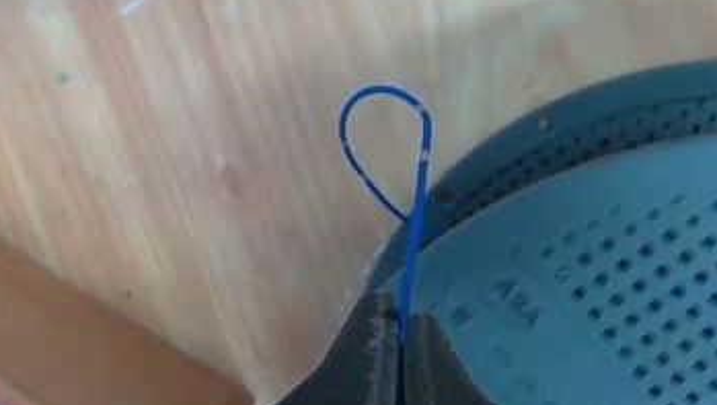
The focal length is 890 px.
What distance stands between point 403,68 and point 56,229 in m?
0.11

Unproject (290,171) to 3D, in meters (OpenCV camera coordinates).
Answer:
(-0.017, -0.008, 0.233)

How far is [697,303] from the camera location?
148 millimetres

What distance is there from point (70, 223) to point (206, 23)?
73 mm

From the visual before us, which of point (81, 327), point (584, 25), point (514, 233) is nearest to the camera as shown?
point (514, 233)

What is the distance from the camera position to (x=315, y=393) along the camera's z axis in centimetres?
10.2

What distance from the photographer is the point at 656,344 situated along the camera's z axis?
0.15 m

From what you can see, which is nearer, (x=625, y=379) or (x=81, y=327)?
(x=625, y=379)

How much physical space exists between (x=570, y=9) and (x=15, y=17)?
14.3 cm

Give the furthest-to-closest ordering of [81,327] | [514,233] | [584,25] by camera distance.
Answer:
[81,327] > [584,25] > [514,233]

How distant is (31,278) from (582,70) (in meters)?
0.16

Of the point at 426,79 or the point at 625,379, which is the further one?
the point at 426,79

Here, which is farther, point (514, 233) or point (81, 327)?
point (81, 327)

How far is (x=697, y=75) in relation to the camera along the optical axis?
0.646 feet

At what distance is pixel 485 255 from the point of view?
155mm

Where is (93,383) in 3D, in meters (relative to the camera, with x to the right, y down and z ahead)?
(-0.068, 0.047, 0.232)

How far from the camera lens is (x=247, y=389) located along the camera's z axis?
0.26 m

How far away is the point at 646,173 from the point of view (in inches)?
5.65

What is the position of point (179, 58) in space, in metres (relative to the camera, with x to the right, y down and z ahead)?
(-0.045, -0.037, 0.230)

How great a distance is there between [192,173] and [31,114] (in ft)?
0.16

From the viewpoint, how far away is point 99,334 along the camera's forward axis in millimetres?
250

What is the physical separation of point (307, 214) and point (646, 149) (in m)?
0.11

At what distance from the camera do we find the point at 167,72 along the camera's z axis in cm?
23.3
